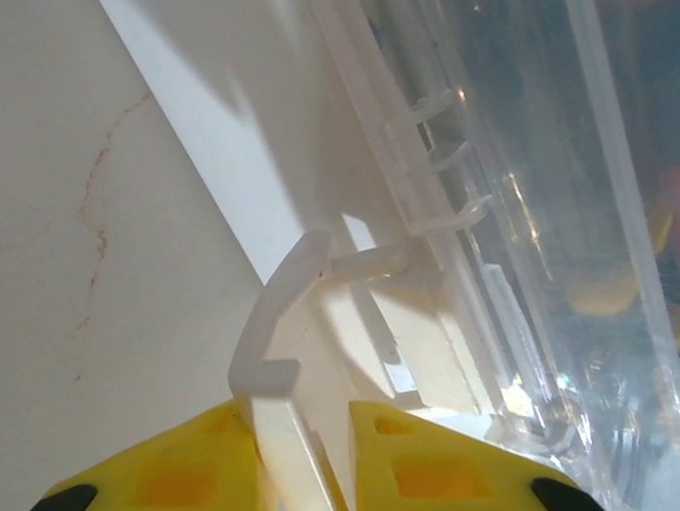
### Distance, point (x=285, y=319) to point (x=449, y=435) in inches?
1.2

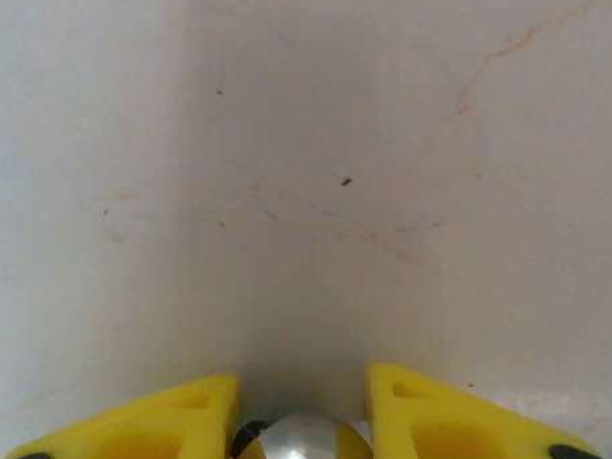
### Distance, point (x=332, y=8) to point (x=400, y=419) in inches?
2.4

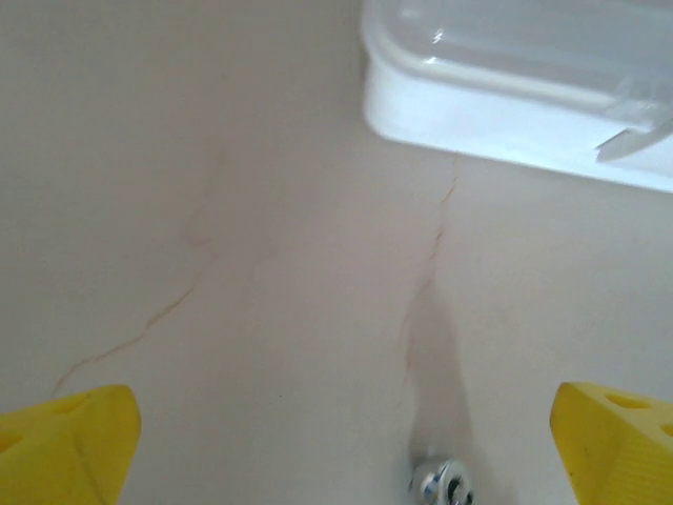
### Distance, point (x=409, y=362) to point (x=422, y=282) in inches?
1.5

